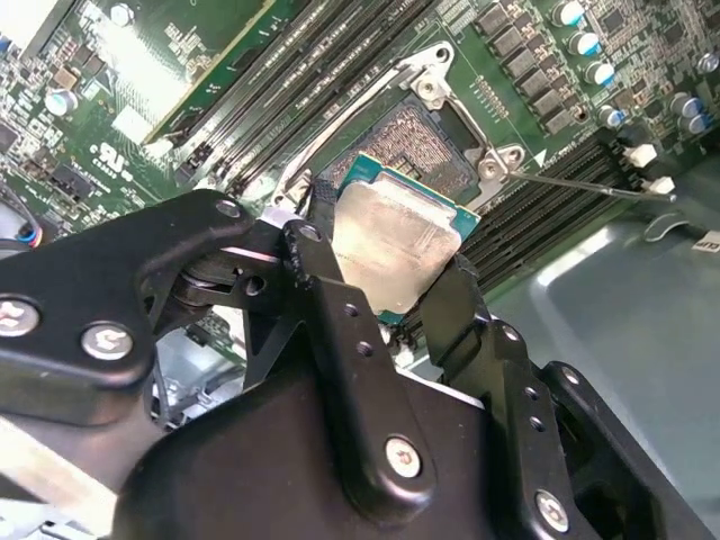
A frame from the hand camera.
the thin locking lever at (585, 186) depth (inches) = 8.1
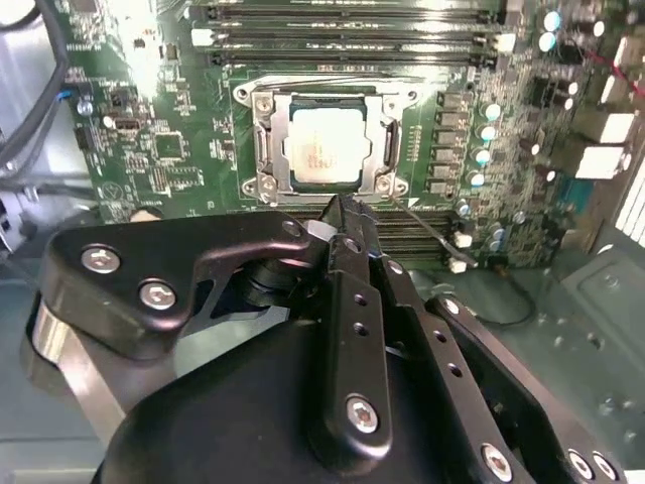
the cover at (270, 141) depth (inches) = 8.9
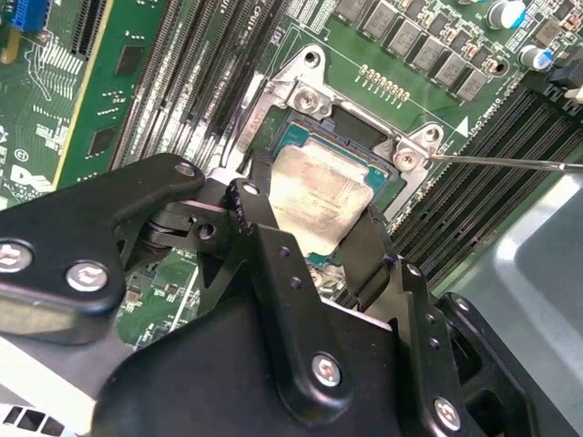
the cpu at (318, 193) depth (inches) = 5.6
